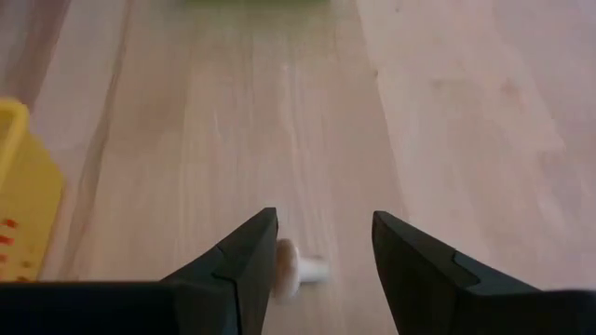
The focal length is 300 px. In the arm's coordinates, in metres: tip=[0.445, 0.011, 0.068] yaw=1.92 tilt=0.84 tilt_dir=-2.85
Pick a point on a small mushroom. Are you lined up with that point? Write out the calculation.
Small mushroom: at (299, 270)
Going straight down, the gripper lands at: (311, 256)
Gap right in the image ≈ -0.008 m
Gap up in the image ≈ -0.009 m
Image right, in the arm's axes = (cos(yaw), sin(yaw)) = (cos(1.92), sin(1.92)) = (-0.342, 0.940)
Image up, in the arm's axes = (-sin(yaw), cos(yaw)) = (-0.940, -0.342)
Move = gap right × image right + gap up × image up = -0.008 × (-0.342, 0.940) + (-0.009) × (-0.940, -0.342) = (0.011, -0.004) m
New position = tip + move = (0.445, 0.011) + (0.011, -0.004) = (0.456, 0.007) m
Length of the move = √(0.011² + (-0.004)²) = 0.012 m
Lined up (within 0.02 m)? 0.012 < 0.02, so yes
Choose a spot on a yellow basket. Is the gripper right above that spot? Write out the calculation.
Yellow basket: at (32, 180)
Going straight down, the gripper lands at: (311, 256)
Gap right in the image ≈ -0.133 m
Gap up in the image ≈ 0.025 m
Image right, in the arm's axes = (cos(yaw), sin(yaw)) = (cos(1.92), sin(1.92)) = (-0.342, 0.940)
Image up, in the arm's axes = (-sin(yaw), cos(yaw)) = (-0.940, -0.342)
Move = gap right × image right + gap up × image up = -0.133 × (-0.342, 0.940) + 0.025 × (-0.940, -0.342) = (0.022, -0.134) m
New position = tip + move = (0.445, 0.011) + (0.022, -0.134) = (0.467, -0.123) m
Length of the move = √(0.022² + (-0.134)²) = 0.136 m
Lined up (within 0.02 m)? 0.136 ≥ 0.02, so no
